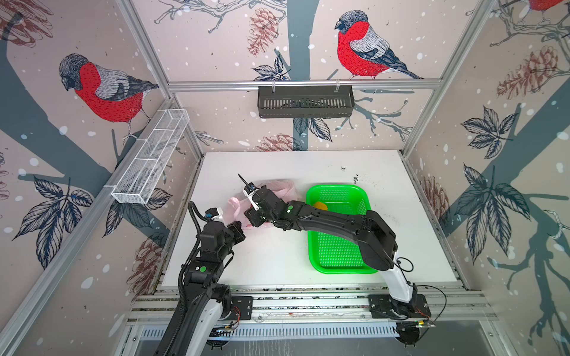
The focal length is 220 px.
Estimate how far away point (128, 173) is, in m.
0.696
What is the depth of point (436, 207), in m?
1.025
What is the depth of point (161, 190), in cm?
95.1
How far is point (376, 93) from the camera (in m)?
1.025
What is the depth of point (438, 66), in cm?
92.4
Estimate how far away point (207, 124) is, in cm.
115.8
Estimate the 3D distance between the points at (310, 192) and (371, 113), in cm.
53.1
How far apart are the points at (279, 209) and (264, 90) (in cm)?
56.1
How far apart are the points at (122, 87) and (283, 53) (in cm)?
60.9
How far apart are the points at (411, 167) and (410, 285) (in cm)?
78.8
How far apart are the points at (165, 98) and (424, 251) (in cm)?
130.5
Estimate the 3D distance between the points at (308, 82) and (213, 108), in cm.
48.5
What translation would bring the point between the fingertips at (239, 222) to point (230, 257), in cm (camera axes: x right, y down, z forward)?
0.7, 7.4, -14.5
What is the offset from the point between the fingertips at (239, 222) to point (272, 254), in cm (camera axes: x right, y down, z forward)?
11.6, 15.3, 8.7
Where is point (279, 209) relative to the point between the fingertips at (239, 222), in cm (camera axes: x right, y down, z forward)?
15.9, -7.4, -15.1
